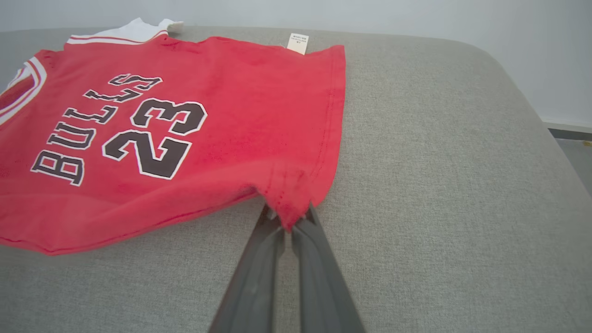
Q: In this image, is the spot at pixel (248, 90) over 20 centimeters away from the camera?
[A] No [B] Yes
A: [B] Yes
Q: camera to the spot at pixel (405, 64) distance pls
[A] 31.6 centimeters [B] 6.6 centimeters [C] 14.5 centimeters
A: [A] 31.6 centimeters
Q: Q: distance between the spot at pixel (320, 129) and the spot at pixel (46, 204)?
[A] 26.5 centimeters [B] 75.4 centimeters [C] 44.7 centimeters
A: [A] 26.5 centimeters
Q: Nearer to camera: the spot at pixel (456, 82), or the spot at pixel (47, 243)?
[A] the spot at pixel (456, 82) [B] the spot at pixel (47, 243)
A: [B] the spot at pixel (47, 243)
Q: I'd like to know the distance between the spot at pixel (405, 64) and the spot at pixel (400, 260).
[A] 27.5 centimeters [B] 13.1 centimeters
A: [A] 27.5 centimeters
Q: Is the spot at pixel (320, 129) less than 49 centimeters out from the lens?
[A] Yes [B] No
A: [A] Yes
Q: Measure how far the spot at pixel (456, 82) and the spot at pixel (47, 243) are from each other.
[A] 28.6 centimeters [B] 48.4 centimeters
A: [B] 48.4 centimeters
